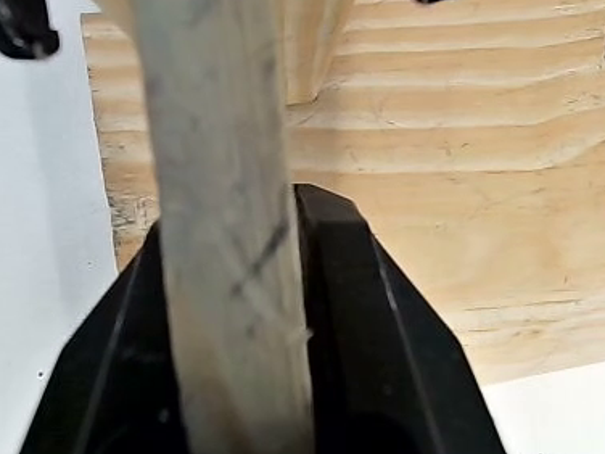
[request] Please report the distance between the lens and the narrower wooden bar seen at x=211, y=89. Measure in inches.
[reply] 2.1
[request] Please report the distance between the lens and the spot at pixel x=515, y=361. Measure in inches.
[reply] 6.0
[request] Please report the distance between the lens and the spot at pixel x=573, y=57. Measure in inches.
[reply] 5.6
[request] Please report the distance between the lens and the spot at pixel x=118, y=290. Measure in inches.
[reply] 2.7
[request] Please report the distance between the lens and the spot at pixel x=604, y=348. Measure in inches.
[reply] 6.2
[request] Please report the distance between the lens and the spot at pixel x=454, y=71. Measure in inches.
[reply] 5.3
